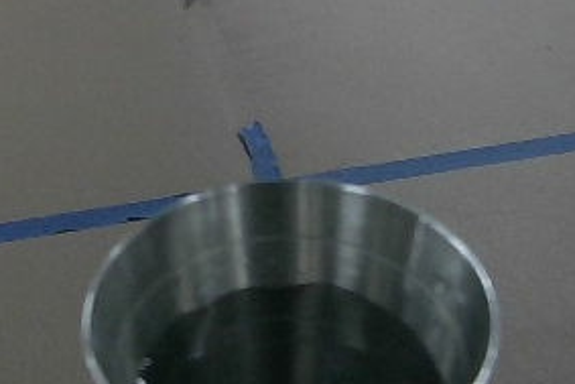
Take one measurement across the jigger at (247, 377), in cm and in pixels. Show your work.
Physical span: about 5.9 cm
Opposite edges: (92, 377), (492, 377)
Span in pixels = 492 - 92 = 400 px
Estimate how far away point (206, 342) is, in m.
0.168
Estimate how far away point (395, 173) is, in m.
0.328
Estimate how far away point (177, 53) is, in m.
0.406
